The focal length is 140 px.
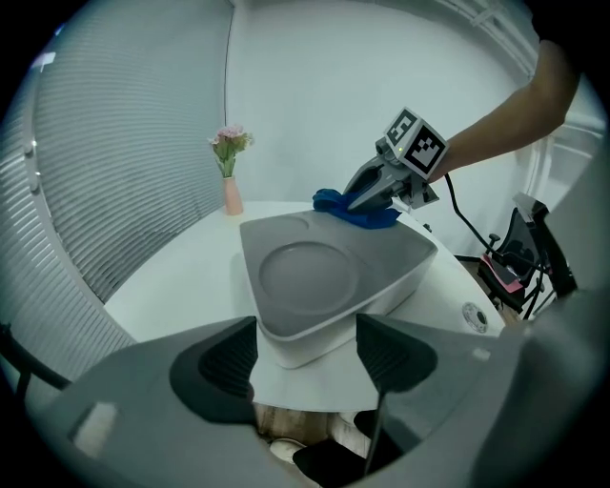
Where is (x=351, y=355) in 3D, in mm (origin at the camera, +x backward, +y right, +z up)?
(-139, 53, -130)

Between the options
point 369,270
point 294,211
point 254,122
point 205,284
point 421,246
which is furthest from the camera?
point 254,122

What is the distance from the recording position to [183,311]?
17.3 cm

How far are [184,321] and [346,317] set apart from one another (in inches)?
8.88

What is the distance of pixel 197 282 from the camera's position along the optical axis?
0.732 ft

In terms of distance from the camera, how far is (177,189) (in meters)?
0.56

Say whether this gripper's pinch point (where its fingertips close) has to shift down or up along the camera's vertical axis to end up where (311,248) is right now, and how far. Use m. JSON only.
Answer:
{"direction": "up", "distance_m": 0.049}

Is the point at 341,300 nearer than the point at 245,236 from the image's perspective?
Yes

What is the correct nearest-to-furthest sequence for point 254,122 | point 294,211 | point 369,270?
point 369,270, point 294,211, point 254,122

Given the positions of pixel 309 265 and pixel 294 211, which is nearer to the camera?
pixel 309 265

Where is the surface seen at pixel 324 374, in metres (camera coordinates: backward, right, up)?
(-0.123, 0.020, -0.139)

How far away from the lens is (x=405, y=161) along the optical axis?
152 mm

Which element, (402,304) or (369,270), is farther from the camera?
(402,304)

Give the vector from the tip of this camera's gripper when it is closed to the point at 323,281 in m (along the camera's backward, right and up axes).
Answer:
(-0.016, 0.008, 0.020)

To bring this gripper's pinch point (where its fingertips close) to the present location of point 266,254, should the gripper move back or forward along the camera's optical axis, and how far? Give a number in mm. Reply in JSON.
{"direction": "forward", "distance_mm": 43}

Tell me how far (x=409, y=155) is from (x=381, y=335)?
208 millimetres

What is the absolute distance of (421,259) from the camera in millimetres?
149

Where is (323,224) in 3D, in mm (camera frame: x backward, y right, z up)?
(-220, 27, 32)

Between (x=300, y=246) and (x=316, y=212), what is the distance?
11.8 centimetres

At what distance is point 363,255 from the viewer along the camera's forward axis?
0.16m

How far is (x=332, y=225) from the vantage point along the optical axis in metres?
0.22

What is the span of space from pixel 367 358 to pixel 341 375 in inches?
3.41

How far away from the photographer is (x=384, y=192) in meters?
0.20

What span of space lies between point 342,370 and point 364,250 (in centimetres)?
14.0

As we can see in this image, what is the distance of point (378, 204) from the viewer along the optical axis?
0.746ft

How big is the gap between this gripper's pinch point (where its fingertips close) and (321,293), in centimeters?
1.5
